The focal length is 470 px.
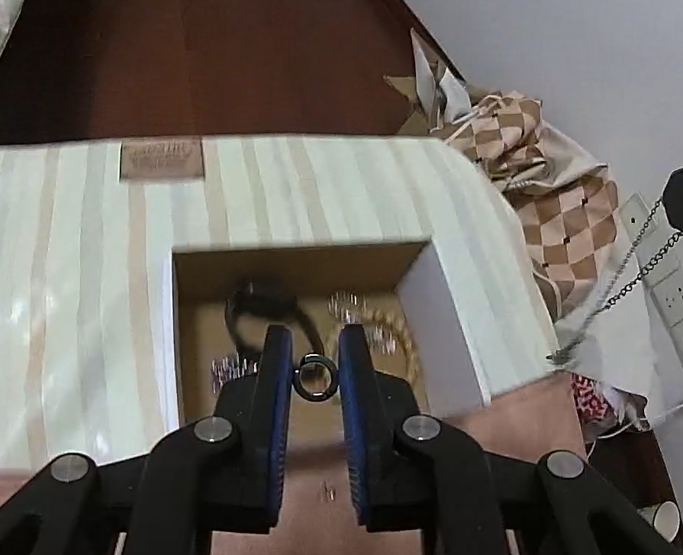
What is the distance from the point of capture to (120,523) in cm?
7.1

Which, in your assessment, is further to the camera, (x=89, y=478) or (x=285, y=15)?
(x=285, y=15)

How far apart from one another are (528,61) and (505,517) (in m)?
1.142

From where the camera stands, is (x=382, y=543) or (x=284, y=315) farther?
(x=284, y=315)

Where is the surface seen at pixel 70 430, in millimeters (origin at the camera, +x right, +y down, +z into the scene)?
(-173, 106, 259)

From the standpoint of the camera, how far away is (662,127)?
0.697 m

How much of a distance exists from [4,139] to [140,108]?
13.60 inches

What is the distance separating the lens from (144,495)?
0.066m

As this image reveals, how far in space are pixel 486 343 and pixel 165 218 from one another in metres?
0.280

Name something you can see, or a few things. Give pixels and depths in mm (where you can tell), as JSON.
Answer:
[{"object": "open cardboard box", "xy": [442, 308], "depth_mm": 312}, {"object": "dark ring", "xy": [316, 377]}]

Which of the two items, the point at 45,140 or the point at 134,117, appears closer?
the point at 45,140

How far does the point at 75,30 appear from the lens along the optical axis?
3.473ft

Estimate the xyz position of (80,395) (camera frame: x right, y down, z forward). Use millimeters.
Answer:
(-171, 84, 271)

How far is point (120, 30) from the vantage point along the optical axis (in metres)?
1.101

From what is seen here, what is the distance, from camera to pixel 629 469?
0.814 m

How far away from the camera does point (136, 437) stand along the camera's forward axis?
27.1 centimetres

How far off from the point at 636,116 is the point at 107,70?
1.242 meters

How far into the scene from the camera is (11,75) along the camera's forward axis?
91.9 cm
